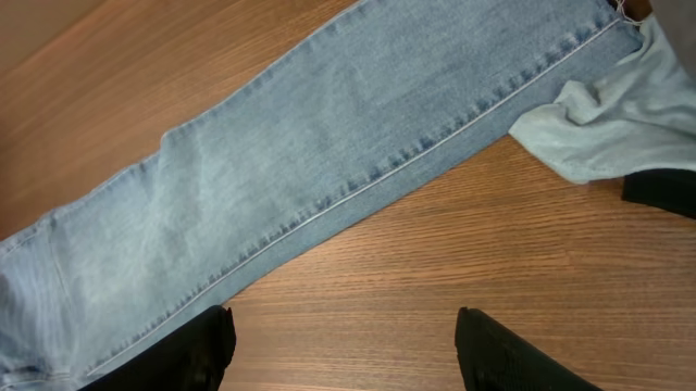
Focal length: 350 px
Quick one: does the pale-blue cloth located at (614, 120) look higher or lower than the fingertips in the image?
higher
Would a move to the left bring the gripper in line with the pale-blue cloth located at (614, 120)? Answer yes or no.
no
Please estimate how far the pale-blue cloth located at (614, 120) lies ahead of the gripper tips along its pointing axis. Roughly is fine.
14 centimeters
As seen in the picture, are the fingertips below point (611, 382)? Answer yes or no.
no
